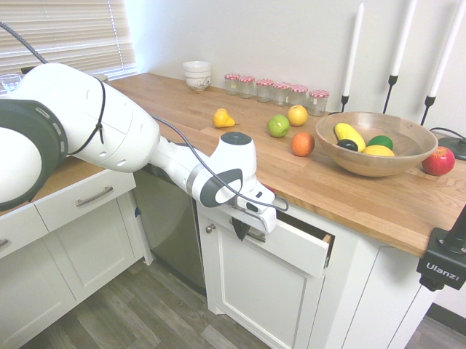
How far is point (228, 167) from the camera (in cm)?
58.5
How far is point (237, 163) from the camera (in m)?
0.598
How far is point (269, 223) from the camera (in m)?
0.677
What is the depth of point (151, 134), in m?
0.406
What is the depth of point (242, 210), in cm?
72.7
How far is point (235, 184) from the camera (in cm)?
58.9
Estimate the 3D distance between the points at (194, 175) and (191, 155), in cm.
5.8
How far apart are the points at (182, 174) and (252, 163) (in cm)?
15.4
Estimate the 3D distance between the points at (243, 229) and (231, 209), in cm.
7.3
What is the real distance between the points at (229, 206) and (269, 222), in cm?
12.7
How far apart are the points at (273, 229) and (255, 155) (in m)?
0.197
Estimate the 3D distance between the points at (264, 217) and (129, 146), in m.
0.383
